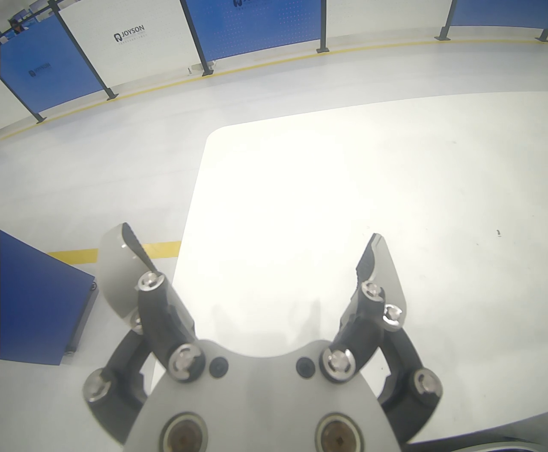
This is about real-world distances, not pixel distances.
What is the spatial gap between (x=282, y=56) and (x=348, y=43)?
0.820m

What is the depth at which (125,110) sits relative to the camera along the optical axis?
2.440 m

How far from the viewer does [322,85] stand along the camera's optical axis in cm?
195.3

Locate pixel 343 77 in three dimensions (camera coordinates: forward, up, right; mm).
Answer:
(1986, 1482, 768)

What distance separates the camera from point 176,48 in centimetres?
244.0

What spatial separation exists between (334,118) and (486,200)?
0.340 meters

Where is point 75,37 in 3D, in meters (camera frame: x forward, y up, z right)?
(2.189, 2.318, -2.346)

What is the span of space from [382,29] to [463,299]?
3.332 metres

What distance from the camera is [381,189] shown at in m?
0.345

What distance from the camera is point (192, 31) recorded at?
2.283 metres

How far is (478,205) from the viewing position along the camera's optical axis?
0.979 feet

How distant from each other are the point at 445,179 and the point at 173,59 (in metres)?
3.390

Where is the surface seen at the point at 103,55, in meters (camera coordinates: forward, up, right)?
(2.410, 2.199, -2.096)

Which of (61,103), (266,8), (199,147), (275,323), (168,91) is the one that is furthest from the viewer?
(61,103)

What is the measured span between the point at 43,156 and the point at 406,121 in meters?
3.397

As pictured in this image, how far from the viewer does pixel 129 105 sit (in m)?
2.509

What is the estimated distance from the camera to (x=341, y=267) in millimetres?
281

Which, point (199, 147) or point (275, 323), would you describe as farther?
point (199, 147)

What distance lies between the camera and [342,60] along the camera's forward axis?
7.303 ft

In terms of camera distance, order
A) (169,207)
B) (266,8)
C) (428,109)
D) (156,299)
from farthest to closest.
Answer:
(266,8), (169,207), (428,109), (156,299)

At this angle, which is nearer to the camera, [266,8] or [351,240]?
[351,240]

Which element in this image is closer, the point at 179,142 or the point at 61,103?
the point at 179,142

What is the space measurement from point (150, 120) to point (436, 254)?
2.637 metres
